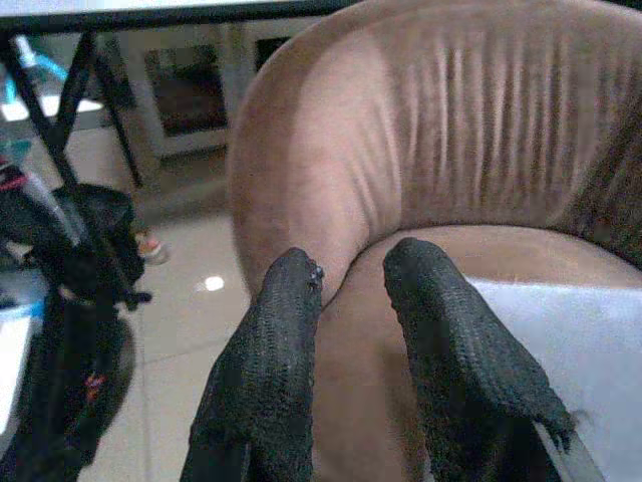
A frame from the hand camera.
Query: I want to know how far point column 607, row 257 is from point column 48, row 290. Use cm.
Result: The Euclidean distance from point column 607, row 257 to point column 48, row 290 measures 110.0 cm.
Query: How far into the scene is point column 48, row 290, counting from the camera (cm)?
Result: From the lens, point column 48, row 290 is about 85.3 cm away.
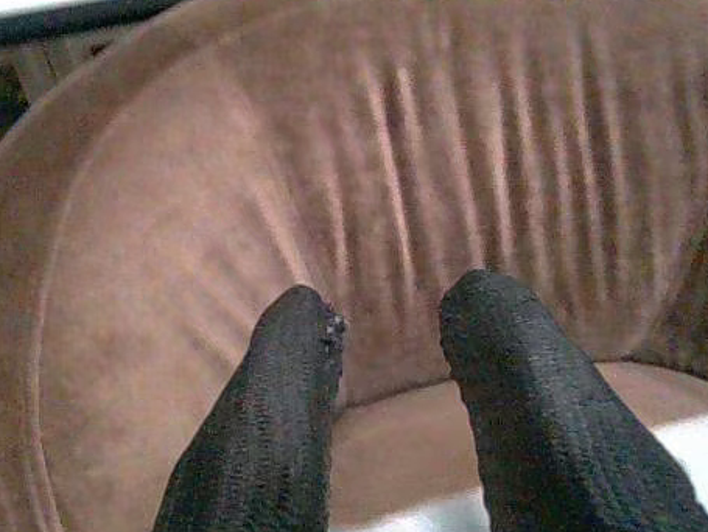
Query: I want to know how far point column 142, row 336 is from point column 168, row 336. Use cm.
Result: The Euclidean distance from point column 142, row 336 to point column 168, row 336 measures 2.0 cm.
Query: How far into the scene is point column 142, row 336, counting from the camera (cm)?
Result: From the lens, point column 142, row 336 is about 37.8 cm away.
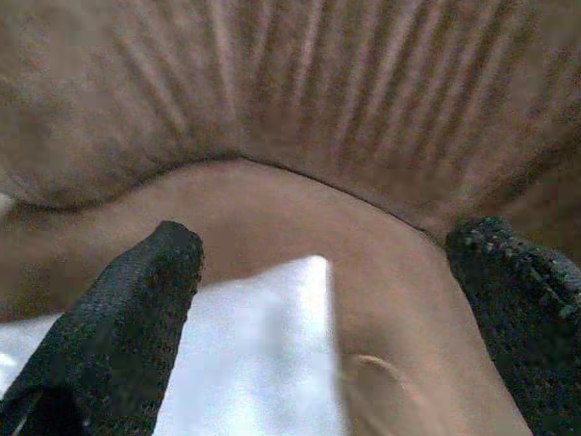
Query: I want to know how far point column 388, row 144 is from point column 106, row 273. Use cm.
Result: The Euclidean distance from point column 388, row 144 to point column 106, row 273 measures 44.2 cm.
Query: How far into the scene is point column 571, row 284, counting from the camera (cm)?
Result: From the lens, point column 571, row 284 is about 6.6 cm away.
